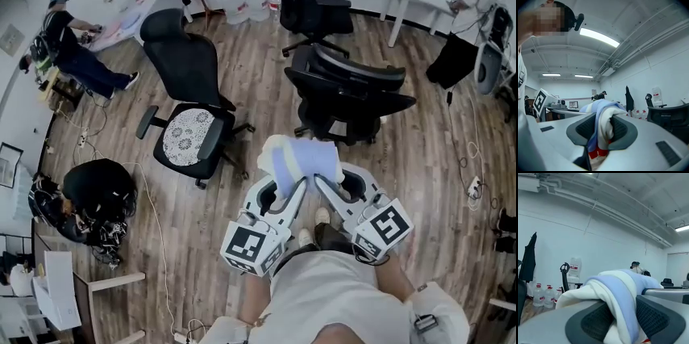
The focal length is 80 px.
From the camera's point of view, which is nearer: point (680,264) or point (667,255)? point (680,264)
distance from camera to point (572,257) (meters)? about 2.11 m
What depth would a depth sensor at the camera report for point (585,279) (meters)? about 2.19 m
Compute the norm of the vector from point (593,262) to point (612,220). Report lengths in meters. about 1.50 m
